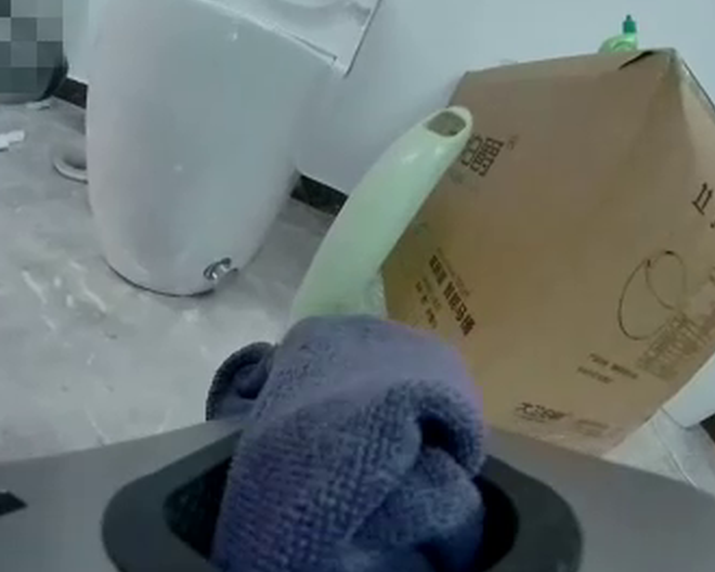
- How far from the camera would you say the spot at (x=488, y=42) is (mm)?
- approx. 833 mm
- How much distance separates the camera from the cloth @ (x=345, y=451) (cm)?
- approx. 6.5 cm
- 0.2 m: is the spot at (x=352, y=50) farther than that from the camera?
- yes
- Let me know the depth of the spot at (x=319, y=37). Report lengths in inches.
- approx. 23.8 in
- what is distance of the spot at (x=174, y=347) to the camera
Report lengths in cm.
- approx. 42.9 cm
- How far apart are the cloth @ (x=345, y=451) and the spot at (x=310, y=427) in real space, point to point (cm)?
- approx. 0.9 cm
